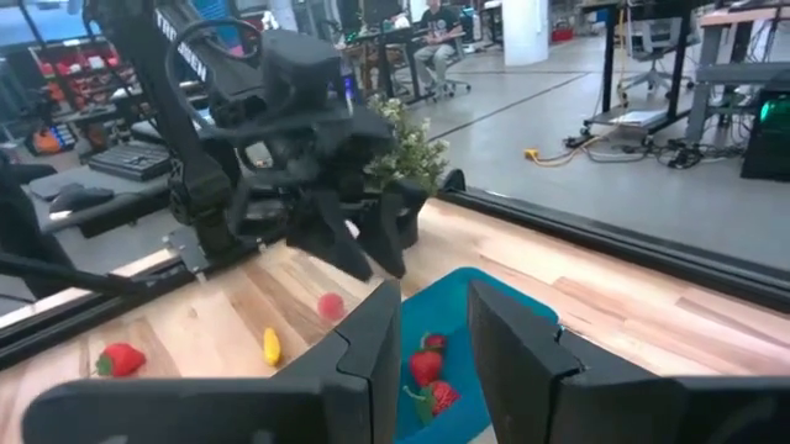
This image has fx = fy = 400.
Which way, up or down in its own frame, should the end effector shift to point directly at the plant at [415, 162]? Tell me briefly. It's down in the gripper's frame.
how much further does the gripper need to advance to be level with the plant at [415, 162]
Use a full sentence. The forward distance from the fingertips along the approach axis to the plant at [415, 162] is 16.8in.
